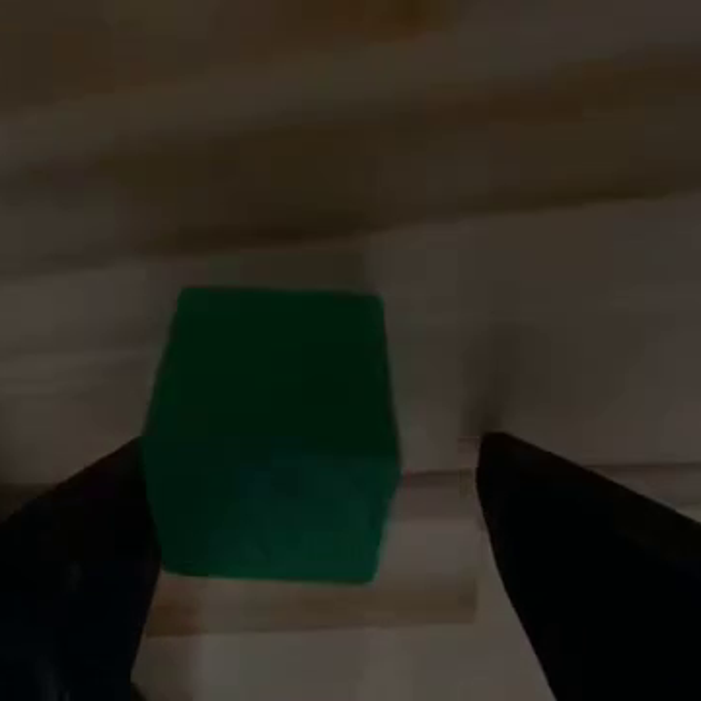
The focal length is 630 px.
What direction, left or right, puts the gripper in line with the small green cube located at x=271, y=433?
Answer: left
